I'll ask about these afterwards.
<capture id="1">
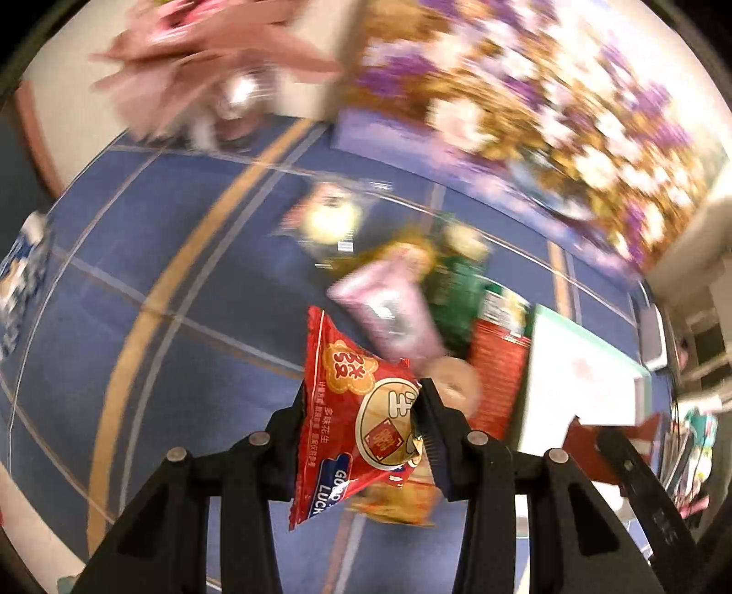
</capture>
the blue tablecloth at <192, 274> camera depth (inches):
9.4
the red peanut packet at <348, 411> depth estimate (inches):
3.8
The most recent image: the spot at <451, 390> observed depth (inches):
7.8
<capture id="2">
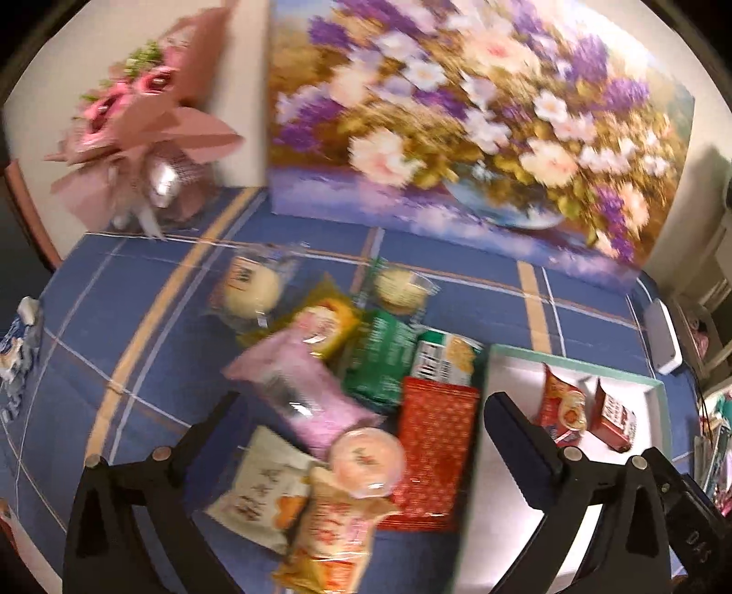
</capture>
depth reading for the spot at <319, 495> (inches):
6.2
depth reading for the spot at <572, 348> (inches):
10.4
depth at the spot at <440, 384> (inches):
8.3
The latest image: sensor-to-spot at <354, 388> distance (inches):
8.0
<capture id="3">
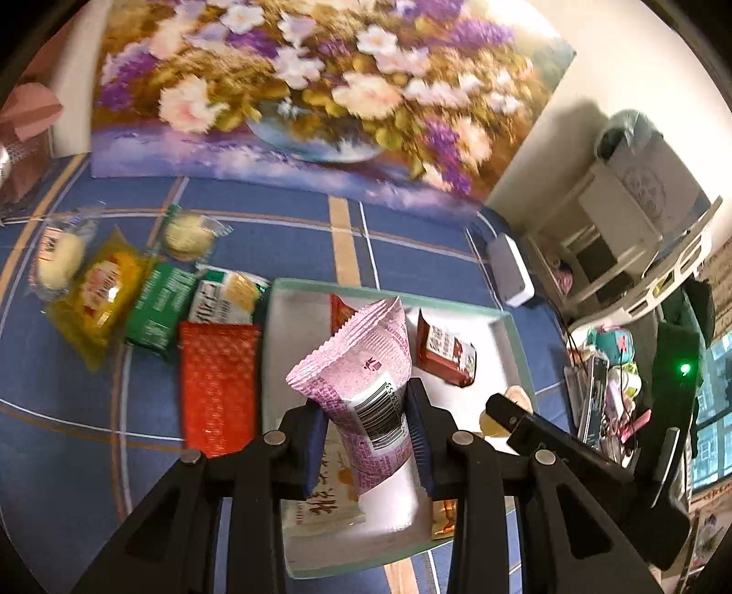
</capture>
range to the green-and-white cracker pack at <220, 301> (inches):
7.8
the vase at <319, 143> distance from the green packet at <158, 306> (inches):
9.9
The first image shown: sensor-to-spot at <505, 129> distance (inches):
10.3
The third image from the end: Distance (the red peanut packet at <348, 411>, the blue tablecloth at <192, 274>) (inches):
9.1
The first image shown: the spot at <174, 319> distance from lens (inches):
8.6
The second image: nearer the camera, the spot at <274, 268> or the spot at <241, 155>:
spot at <274, 268>
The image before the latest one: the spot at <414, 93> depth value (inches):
9.2
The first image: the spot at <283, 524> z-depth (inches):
6.6
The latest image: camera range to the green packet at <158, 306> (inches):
6.8
